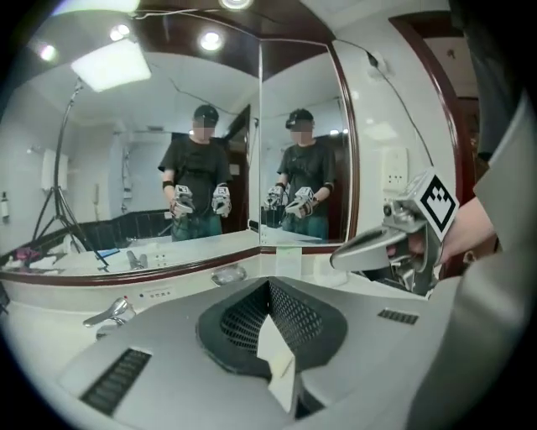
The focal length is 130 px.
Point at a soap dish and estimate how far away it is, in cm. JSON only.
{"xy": [228, 274], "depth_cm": 36.4}
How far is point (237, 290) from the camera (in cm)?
8.5
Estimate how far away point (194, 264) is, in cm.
33.1
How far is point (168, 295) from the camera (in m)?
0.282
